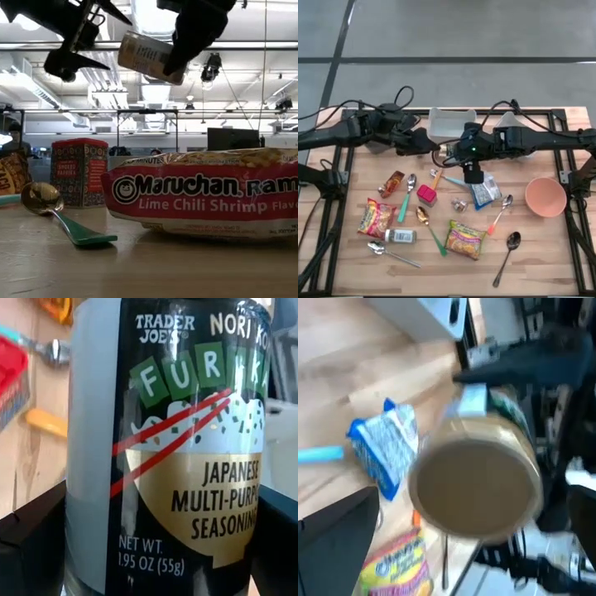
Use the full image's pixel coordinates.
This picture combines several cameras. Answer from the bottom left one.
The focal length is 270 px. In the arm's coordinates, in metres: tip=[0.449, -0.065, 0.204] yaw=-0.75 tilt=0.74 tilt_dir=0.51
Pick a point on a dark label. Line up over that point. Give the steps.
Dark label: at (170, 455)
Going straight down, the gripper lands at: (158, 491)
Error right in the picture ≈ -0.016 m (as if seen from straight overhead; perspective puts the point's pixel right of the landing spot)
Error up in the picture ≈ 0.000 m
Picture right, in the arm's axes = (cos(yaw), sin(yaw)) = (cos(-0.75), sin(-0.75)) = (0.732, -0.682)
Picture up, in the arm's axes = (-sin(yaw), cos(yaw)) = (0.682, 0.732)
Move = error right × picture right + error up × picture up = -0.016 × (0.732, -0.682) + 0.000 × (0.682, 0.732) = (-0.012, 0.011) m
Goal = tip + move = (0.449, -0.065) + (-0.012, 0.011) = (0.437, -0.054) m
Distance to move = √((-0.012)² + 0.011²) = 0.016 m
Lined up before the move (within 0.02 m)? 0.016 < 0.02, so yes
